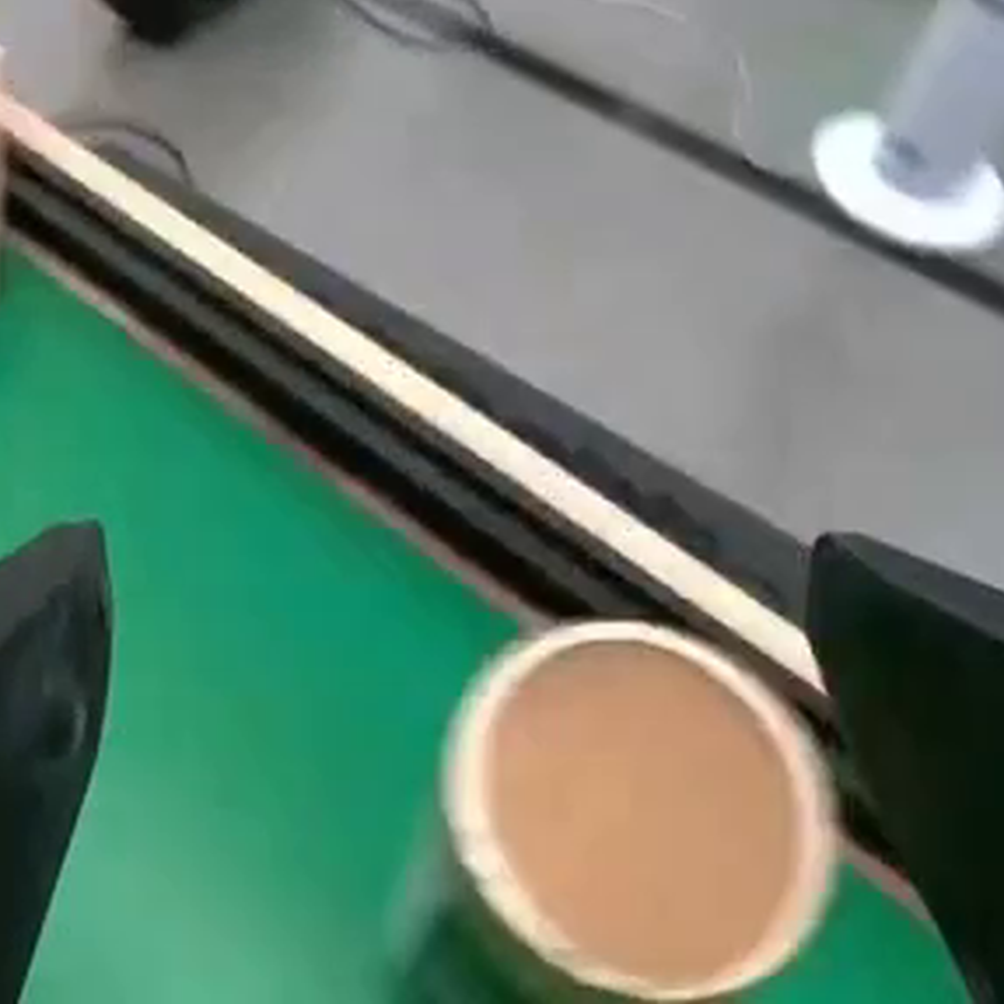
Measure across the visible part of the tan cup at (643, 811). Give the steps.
True size ≈ 6.0 cm
Opposite edges: (442, 811), (837, 811)
Size in pixels = 837 − 442 = 395 px
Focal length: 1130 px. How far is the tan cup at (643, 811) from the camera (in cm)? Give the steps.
Depth = focal length × true size ÷ size in pixels = 1130 × 6.0 ÷ 395 = 17.2 cm
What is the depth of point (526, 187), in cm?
174.4
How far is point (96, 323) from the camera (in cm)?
36.9
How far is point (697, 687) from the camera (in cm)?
18.4
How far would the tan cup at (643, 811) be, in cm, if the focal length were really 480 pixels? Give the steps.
Depth = focal length × true size ÷ size in pixels = 480 × 6.0 ÷ 395 = 7.3 cm
